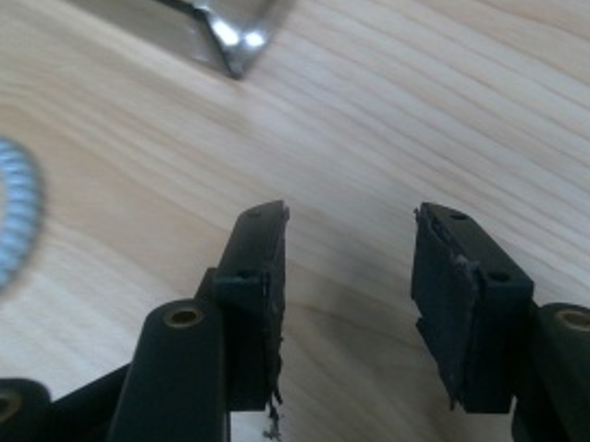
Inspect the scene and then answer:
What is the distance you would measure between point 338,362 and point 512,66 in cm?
10.0

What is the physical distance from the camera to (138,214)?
0.450 feet

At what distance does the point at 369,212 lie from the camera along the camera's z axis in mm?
131

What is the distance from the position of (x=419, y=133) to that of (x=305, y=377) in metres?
0.07

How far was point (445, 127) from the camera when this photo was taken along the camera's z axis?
0.444 feet

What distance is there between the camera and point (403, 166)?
0.437ft

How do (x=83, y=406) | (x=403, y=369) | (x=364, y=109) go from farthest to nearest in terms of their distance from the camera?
(x=364, y=109)
(x=403, y=369)
(x=83, y=406)

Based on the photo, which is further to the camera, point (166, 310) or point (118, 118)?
point (118, 118)

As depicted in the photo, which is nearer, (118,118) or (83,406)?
(83,406)

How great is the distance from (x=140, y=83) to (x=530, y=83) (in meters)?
0.12

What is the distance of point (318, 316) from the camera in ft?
0.41

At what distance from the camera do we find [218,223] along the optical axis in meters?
0.13

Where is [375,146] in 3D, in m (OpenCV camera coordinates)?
(0.023, -0.021, 0.136)

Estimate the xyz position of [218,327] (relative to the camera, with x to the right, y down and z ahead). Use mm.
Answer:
(-11, 15, 68)

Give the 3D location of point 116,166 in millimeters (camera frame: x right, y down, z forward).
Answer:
(-53, -16, 142)

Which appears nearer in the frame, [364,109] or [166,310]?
[166,310]

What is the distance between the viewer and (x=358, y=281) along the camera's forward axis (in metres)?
0.12

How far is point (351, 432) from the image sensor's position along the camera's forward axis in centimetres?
11.5

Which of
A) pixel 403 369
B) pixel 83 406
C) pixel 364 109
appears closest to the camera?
pixel 83 406

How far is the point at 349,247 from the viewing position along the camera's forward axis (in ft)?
0.42

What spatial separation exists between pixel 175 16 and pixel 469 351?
0.356 feet

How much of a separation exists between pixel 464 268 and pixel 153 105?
0.361 ft

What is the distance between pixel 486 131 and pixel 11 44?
0.16 meters
